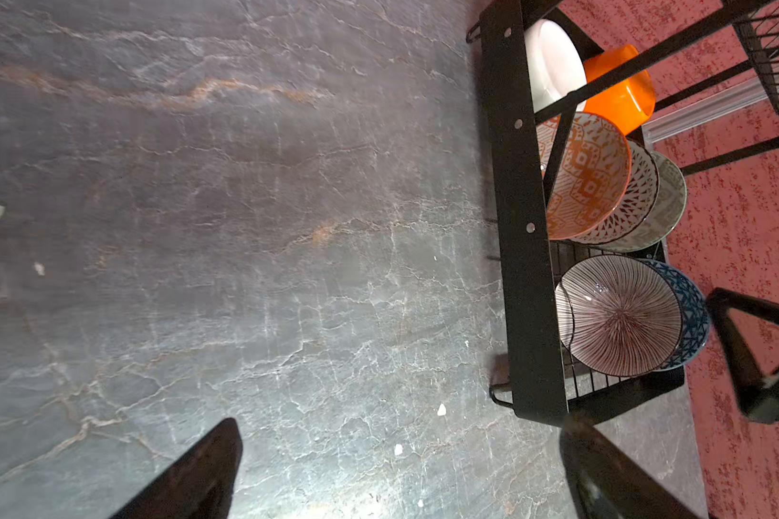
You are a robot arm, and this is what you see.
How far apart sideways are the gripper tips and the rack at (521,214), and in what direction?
Something like 11 cm right.
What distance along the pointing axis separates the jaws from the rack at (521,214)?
About 21 cm.
